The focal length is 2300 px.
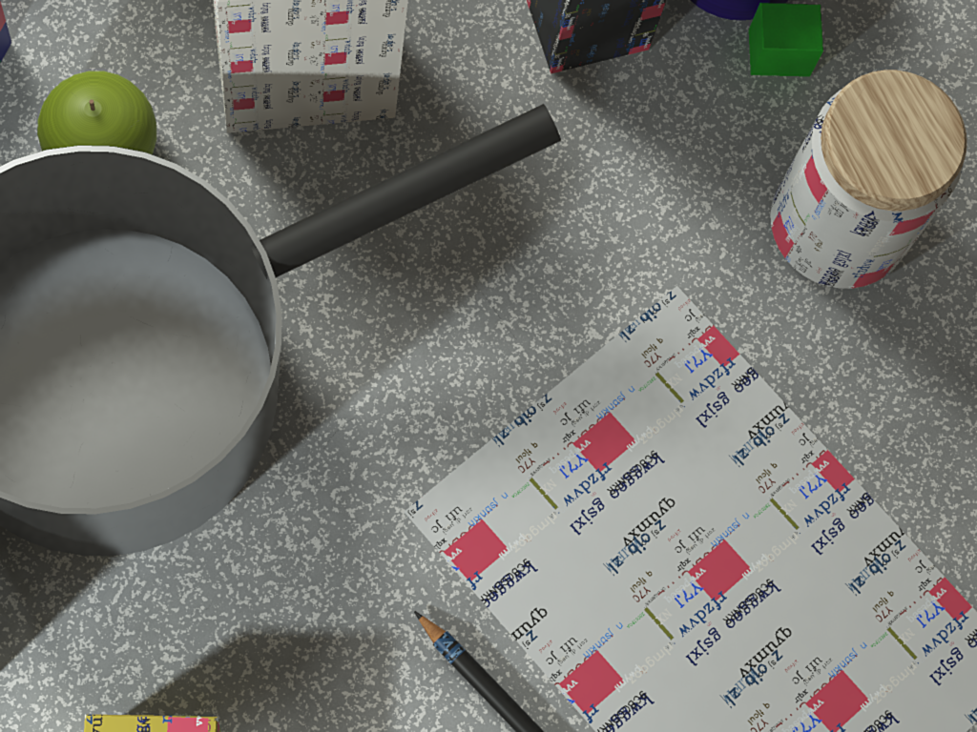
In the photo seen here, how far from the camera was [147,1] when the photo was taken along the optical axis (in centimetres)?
136.4

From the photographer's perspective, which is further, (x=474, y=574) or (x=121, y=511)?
(x=474, y=574)

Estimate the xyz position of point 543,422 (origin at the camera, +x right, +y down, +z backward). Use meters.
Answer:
(0.031, 0.032, -1.309)

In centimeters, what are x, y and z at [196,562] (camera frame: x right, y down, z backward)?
(-16.2, 10.9, -126.9)

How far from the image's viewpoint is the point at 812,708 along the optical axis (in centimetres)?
127.4

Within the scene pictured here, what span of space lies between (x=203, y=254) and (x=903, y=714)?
0.47 meters

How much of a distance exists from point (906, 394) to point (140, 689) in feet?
1.53

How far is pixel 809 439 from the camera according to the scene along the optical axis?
131.9cm

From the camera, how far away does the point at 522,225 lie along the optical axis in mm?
1343

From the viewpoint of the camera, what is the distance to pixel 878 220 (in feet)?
4.05

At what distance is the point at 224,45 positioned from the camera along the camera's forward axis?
48.34 inches

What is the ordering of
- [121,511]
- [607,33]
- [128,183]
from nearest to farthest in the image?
[121,511], [128,183], [607,33]

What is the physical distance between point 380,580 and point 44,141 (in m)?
0.31

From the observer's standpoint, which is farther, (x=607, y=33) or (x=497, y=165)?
(x=607, y=33)

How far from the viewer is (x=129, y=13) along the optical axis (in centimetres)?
136.1

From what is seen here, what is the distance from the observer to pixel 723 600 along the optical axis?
4.223 ft

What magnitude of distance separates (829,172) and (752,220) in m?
0.12
